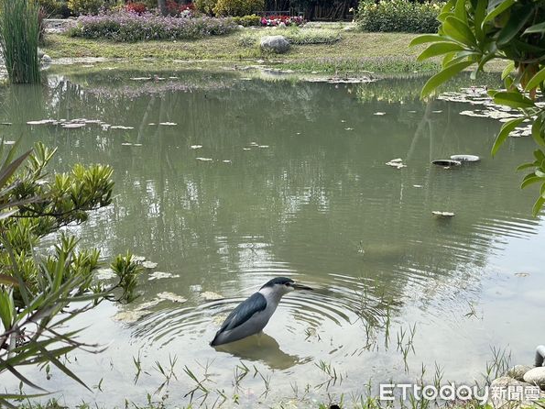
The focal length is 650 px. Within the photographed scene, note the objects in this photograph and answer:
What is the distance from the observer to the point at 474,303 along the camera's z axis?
4.74 m

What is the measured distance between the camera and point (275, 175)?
8.34 m

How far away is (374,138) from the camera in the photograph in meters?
10.6

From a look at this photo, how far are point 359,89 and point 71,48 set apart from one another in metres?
14.1

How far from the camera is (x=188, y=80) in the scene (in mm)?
18670

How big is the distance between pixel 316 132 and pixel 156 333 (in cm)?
734

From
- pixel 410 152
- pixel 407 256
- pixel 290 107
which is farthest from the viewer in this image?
pixel 290 107

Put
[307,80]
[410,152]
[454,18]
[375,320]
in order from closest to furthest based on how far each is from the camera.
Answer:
[454,18] → [375,320] → [410,152] → [307,80]

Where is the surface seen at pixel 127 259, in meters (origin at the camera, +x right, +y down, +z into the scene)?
(-0.63, 0.24, 2.86)

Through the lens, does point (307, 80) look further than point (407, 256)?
Yes

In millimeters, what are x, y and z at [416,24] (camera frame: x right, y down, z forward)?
(6016, -7530, 27348)

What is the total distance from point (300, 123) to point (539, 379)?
29.8ft

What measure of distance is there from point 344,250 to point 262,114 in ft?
25.0

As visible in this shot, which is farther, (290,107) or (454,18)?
(290,107)

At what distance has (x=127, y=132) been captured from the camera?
11.0m

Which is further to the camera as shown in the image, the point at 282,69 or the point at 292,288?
the point at 282,69

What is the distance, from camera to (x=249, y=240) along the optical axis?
19.7 ft

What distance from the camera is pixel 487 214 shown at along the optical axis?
6740mm

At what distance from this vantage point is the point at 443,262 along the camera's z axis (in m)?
5.53

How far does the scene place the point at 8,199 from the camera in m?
2.59

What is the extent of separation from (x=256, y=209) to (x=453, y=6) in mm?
5142

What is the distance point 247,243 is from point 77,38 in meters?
24.4

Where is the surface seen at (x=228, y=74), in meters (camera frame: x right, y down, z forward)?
(-1.36, -4.00, 20.17)
